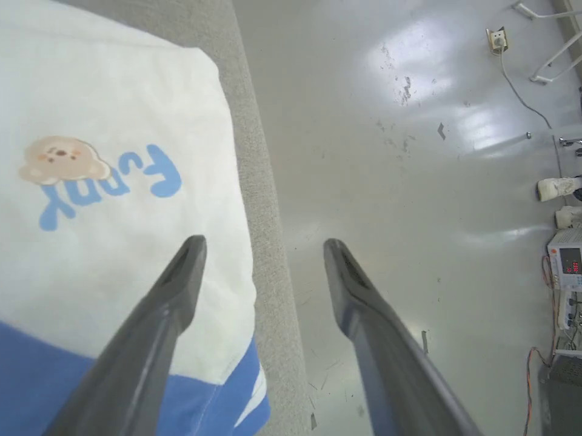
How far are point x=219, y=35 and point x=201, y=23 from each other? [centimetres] approximately 1.6 centimetres
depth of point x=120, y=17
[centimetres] approximately 14.5 centimetres
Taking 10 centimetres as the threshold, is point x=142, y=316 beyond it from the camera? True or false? false
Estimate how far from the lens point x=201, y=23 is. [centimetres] approximately 18.5 centimetres
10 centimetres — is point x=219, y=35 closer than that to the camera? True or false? false
